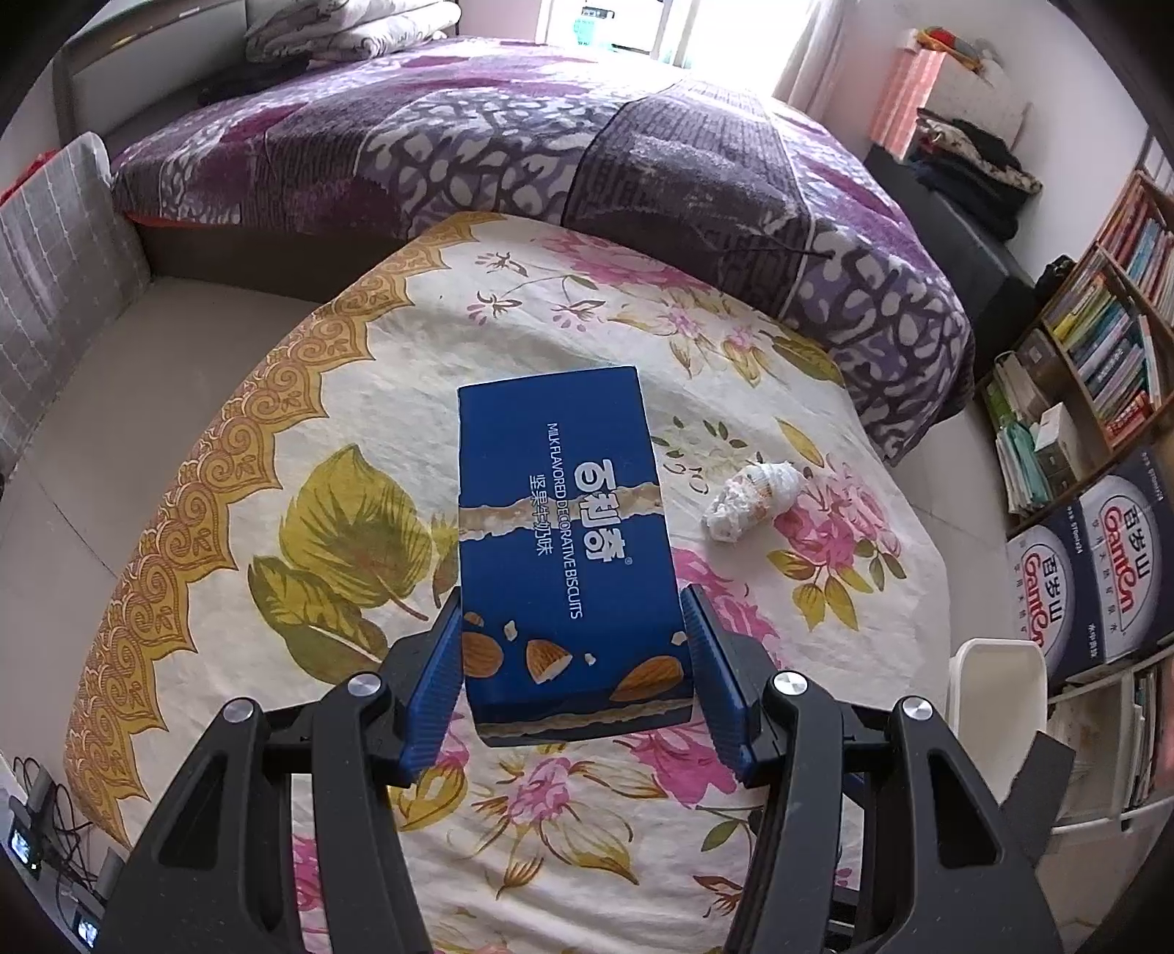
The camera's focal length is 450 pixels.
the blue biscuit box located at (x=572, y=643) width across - 2 inches
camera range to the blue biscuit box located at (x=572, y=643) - 4 inches
